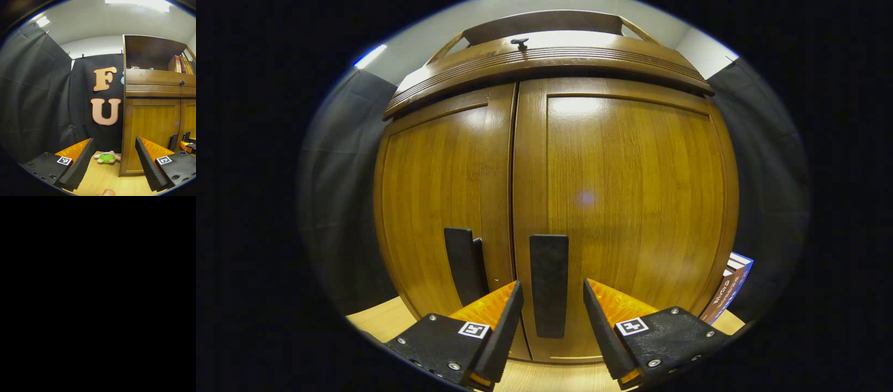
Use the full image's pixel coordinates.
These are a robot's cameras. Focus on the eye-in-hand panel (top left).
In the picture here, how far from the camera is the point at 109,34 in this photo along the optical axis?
1730mm

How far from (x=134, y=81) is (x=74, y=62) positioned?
1047mm

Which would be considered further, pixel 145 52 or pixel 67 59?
pixel 67 59

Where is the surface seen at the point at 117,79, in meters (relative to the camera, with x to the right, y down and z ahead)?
(0.209, -0.234, 0.919)

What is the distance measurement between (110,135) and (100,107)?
0.36 m

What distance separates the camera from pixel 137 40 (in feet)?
1.77

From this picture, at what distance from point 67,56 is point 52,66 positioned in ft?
1.24

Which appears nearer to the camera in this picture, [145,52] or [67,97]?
[145,52]

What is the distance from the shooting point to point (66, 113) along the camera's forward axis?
2.839 feet

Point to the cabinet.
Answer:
(152, 136)

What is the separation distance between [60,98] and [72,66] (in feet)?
1.82

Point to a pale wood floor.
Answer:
(103, 177)

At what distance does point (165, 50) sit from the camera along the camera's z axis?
0.52m

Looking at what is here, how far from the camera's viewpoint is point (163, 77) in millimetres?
315

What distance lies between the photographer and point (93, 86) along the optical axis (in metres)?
0.99

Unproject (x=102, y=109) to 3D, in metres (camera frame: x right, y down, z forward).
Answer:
(0.049, 0.136, 0.917)

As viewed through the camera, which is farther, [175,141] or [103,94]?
[103,94]

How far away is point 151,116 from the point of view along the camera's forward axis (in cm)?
32.2

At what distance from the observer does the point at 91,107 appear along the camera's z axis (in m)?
0.96
